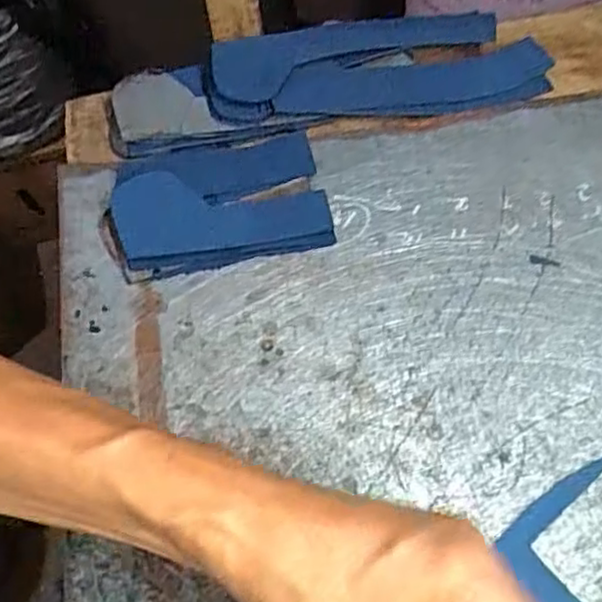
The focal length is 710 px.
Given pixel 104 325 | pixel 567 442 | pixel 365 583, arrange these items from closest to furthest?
pixel 365 583
pixel 567 442
pixel 104 325

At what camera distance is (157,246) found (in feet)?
1.523

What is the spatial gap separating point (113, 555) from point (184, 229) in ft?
0.667

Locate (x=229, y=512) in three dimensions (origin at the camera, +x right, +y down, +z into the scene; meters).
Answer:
(-0.024, 0.072, 0.244)

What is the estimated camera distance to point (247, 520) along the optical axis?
244 mm

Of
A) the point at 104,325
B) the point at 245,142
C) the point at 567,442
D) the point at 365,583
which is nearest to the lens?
the point at 365,583

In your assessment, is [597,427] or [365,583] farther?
[597,427]

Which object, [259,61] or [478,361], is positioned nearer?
[478,361]

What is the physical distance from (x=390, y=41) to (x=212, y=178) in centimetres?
16.5

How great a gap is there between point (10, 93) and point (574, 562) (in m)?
1.167

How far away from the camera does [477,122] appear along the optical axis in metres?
0.511

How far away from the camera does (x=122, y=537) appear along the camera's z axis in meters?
0.264

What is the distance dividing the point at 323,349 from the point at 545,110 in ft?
0.806

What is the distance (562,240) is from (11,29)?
980 millimetres

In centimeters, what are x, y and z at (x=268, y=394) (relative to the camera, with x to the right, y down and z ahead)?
(-2.0, 5.6, 42.9)

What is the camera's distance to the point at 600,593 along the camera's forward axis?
1.221 feet

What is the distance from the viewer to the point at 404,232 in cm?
47.5

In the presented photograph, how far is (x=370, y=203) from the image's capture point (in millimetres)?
483

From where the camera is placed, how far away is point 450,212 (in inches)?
18.91

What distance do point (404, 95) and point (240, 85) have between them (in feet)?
0.390

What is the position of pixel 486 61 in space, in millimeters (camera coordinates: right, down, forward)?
(138, -178, 525)

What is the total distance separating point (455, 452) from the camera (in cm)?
40.9

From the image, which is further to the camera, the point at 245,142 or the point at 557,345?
the point at 245,142
